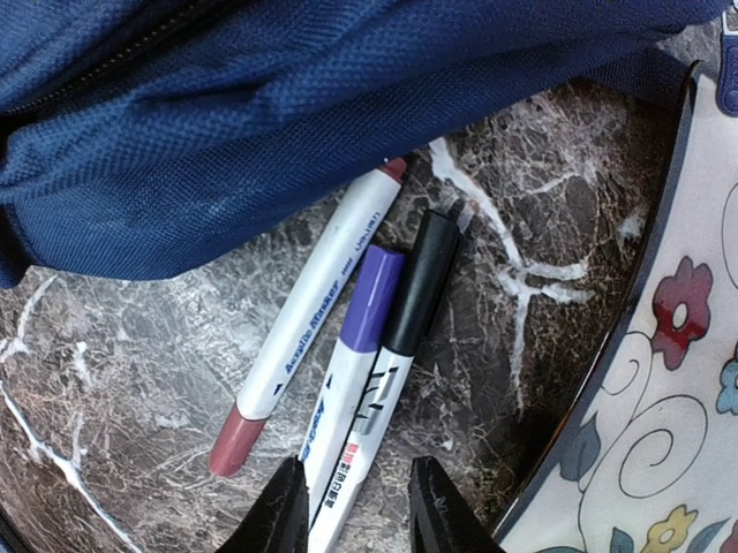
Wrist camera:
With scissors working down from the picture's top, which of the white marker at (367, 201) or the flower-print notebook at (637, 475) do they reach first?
The white marker.

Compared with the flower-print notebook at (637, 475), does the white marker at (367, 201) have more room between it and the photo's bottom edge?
Yes.

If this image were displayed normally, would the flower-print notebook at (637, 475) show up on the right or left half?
Right.

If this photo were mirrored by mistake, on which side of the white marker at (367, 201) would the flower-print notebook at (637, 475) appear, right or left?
Left.

